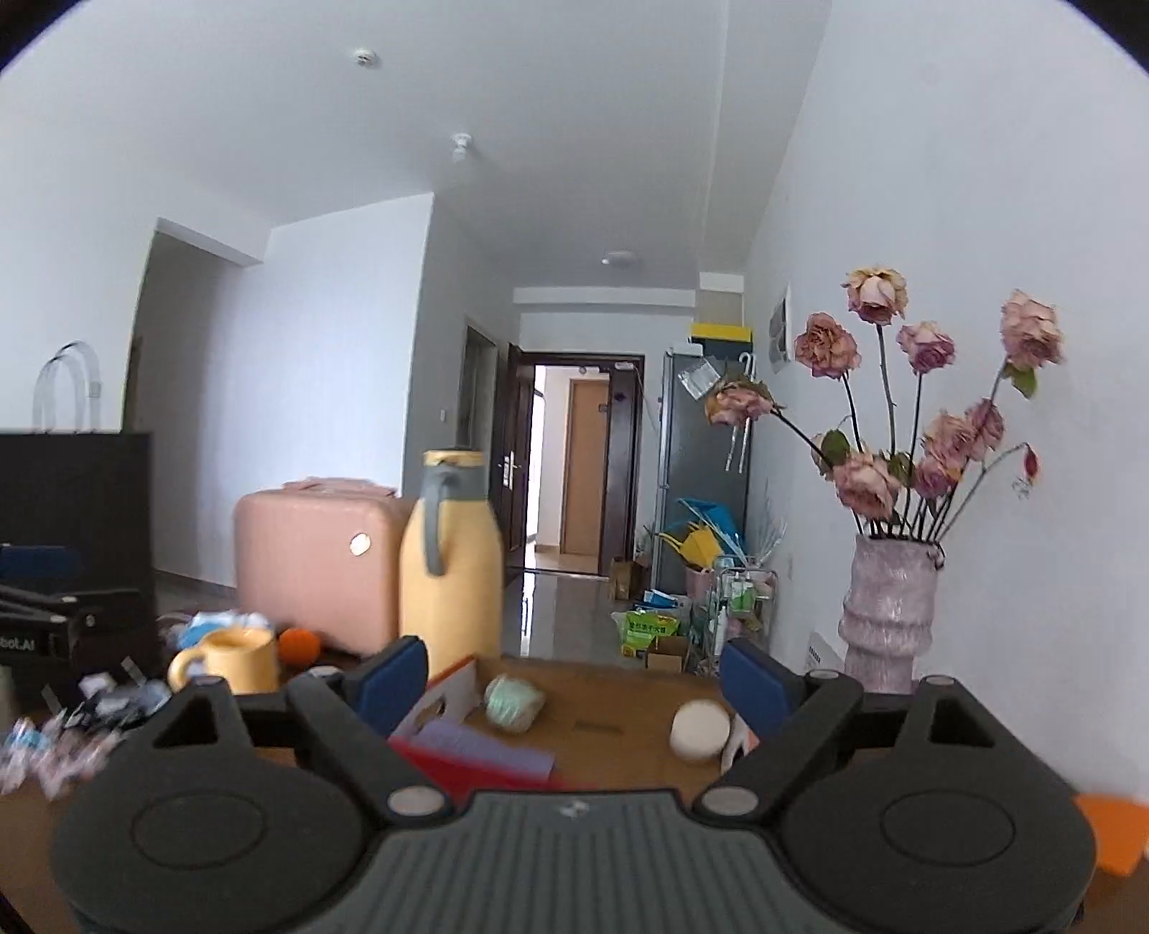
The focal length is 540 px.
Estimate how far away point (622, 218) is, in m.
3.072
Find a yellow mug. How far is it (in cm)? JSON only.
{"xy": [230, 658], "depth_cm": 50.3}
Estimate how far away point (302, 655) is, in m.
0.657
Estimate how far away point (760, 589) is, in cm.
212.5
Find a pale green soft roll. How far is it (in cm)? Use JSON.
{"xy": [512, 703], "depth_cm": 54.4}
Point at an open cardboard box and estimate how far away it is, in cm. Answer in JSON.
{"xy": [611, 726], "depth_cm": 56.9}
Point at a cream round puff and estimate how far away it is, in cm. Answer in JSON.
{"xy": [699, 730], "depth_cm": 50.4}
